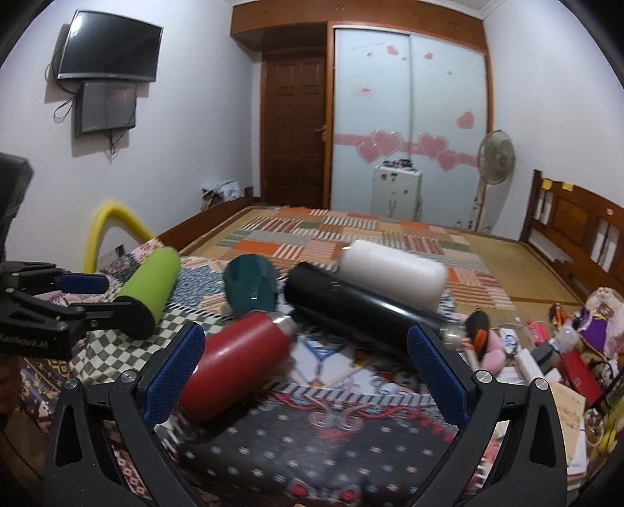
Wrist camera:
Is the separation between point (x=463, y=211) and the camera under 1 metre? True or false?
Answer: false
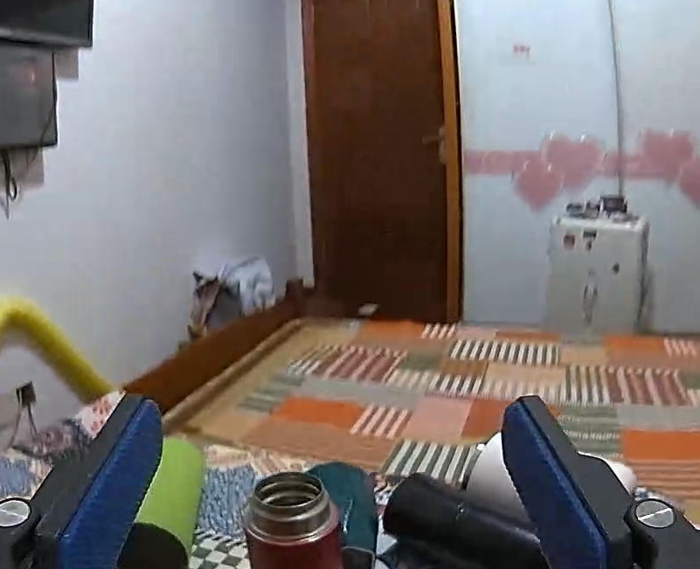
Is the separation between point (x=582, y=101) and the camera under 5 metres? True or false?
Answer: true
